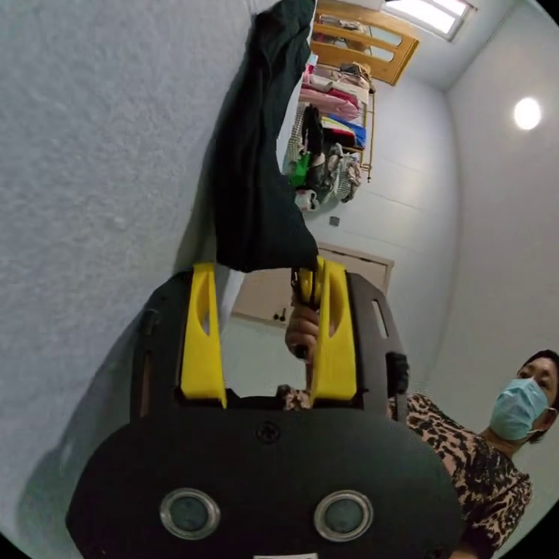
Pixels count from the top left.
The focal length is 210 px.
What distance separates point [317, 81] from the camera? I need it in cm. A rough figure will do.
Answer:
~161 cm
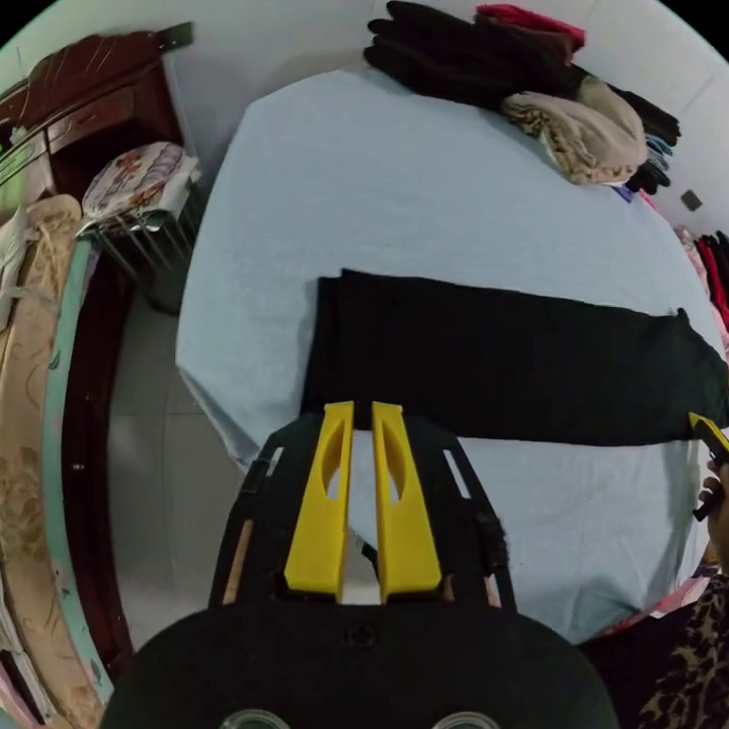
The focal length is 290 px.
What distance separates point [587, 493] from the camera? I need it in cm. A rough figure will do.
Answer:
~19 cm
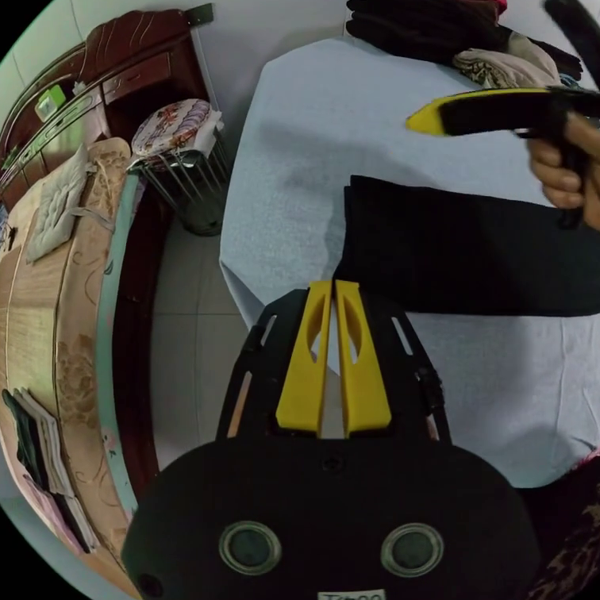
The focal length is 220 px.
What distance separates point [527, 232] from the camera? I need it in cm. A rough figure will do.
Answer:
~16 cm
